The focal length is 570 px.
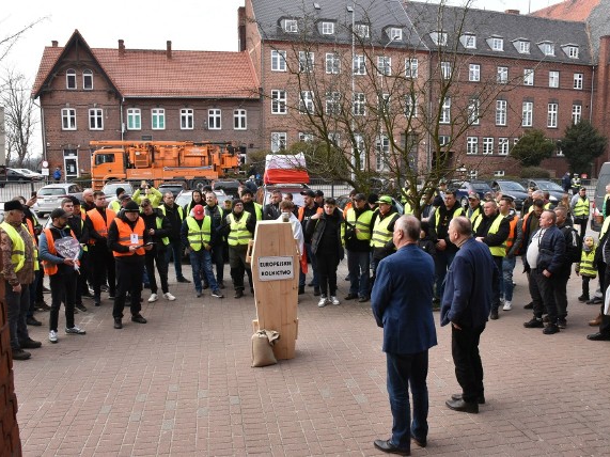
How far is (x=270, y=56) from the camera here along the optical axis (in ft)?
147

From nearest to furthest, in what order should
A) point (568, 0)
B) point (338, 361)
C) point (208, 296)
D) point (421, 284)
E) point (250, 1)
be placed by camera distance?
point (421, 284) → point (338, 361) → point (208, 296) → point (250, 1) → point (568, 0)

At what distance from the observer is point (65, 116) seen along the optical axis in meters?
44.6

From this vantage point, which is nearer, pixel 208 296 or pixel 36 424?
pixel 36 424

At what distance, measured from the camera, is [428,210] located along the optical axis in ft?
39.1

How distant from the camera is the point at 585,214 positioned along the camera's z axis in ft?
55.9

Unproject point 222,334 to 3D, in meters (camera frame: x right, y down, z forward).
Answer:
(-1.22, 1.58, 8.47)

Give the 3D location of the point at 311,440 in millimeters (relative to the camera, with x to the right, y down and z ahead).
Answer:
(58, 1889, 5047)

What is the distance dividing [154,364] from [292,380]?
6.12ft

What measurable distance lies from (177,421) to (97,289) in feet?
19.3

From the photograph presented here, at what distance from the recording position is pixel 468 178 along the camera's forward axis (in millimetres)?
9357

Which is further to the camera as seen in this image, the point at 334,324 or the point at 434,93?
the point at 434,93

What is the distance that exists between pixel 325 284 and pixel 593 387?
5226mm

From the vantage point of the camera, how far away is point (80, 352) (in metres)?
7.72

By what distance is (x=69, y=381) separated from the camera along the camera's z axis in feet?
21.6

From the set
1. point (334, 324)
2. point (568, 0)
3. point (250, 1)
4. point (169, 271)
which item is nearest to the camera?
point (334, 324)

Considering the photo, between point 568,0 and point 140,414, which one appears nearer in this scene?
point 140,414

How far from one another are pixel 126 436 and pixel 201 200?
739cm

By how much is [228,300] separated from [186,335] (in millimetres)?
2345

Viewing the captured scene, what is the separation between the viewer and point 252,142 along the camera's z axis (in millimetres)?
46605

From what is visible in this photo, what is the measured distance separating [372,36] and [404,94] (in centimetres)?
136

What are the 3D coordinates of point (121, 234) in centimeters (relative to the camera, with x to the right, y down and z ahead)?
(-286, 9, 889)

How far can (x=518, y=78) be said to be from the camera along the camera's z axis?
898cm
